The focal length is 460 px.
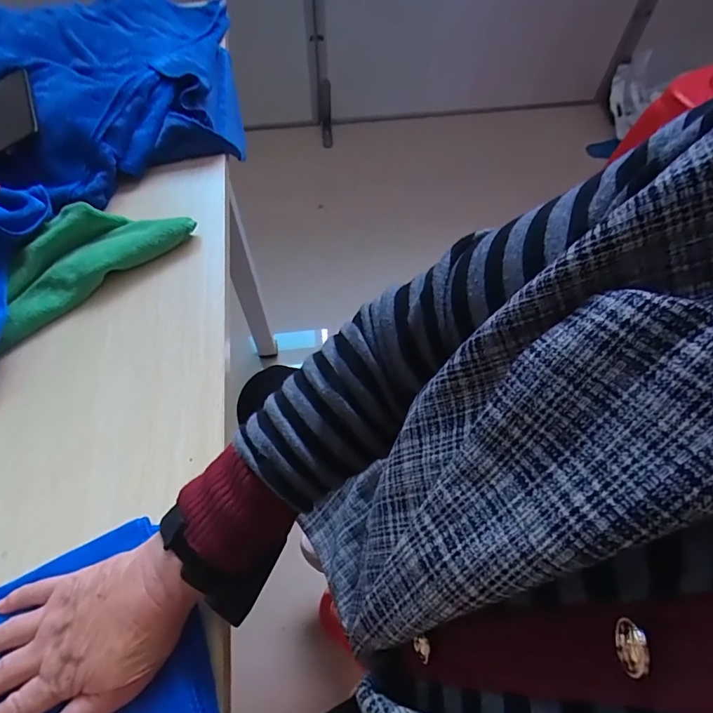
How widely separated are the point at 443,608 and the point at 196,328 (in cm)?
37.3

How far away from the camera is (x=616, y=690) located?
150mm

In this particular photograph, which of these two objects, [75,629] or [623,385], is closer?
[623,385]

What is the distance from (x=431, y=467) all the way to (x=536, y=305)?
0.09 metres

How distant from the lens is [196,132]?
2.030ft

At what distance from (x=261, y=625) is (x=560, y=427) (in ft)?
3.58

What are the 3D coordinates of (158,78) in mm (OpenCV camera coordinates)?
(-276, -387, 643)

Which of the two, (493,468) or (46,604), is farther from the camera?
(46,604)

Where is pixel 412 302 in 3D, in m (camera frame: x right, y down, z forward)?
(0.033, -0.032, 0.277)

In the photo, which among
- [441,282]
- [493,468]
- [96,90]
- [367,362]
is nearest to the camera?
[493,468]

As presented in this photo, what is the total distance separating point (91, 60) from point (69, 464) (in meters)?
0.62

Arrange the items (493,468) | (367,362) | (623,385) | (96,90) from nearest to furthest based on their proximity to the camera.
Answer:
(623,385), (493,468), (367,362), (96,90)

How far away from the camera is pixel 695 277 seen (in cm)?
16.6

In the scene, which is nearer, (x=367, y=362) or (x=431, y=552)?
(x=431, y=552)

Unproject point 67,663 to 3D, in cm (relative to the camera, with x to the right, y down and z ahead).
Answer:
(-18.7, 19.9, 28.7)

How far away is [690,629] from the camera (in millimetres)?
139

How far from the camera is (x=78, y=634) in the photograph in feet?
0.96

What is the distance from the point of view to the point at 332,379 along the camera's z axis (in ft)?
0.96

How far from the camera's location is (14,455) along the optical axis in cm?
41.3

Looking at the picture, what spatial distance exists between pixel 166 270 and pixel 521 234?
402 millimetres

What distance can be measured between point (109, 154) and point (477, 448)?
1.979 ft

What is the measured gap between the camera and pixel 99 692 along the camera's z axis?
0.919 feet

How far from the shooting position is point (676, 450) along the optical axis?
0.454ft
